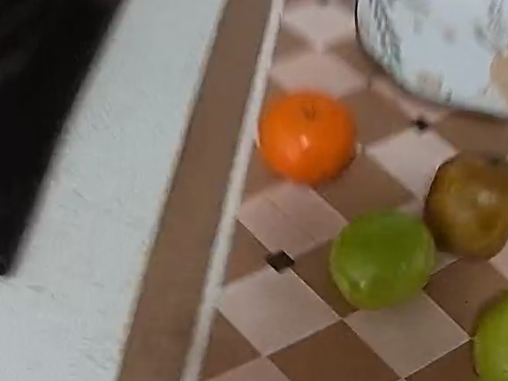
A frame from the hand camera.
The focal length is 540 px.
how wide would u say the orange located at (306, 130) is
The true width of the orange located at (306, 130) is 6.0 centimeters.
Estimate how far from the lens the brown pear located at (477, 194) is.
In this image, the depth of the brown pear located at (477, 194) is roughly 28.0 centimeters.
